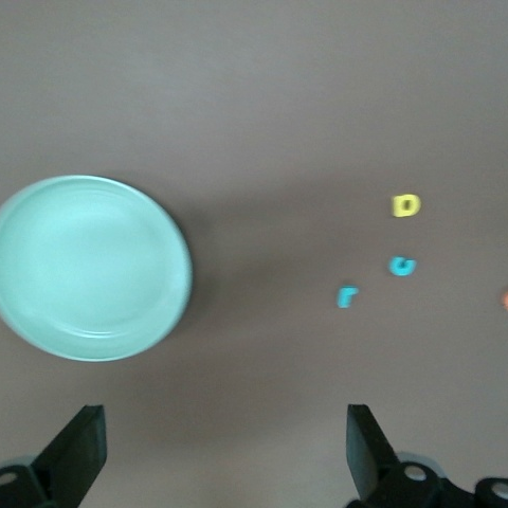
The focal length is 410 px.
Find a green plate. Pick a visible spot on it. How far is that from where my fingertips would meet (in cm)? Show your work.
Where the fingertips would meet: at (227, 413), depth: about 16.4 cm
Green plate: at (86, 259), depth: about 42.8 cm
Forward = object depth - fingertip depth = 42.8 - 16.4 = 26.4 cm
Right of the fingertips: about -16.4 cm
Down from the fingertips: about -6.1 cm
Distance = sqrt(forward^2 + right^2 + down^2) = sqrt(26.4^2 + (-16.4)^2 + (-6.1)^2) = 31.7 cm
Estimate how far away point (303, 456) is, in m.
0.536
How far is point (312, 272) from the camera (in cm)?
46.4
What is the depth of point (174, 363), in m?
0.477
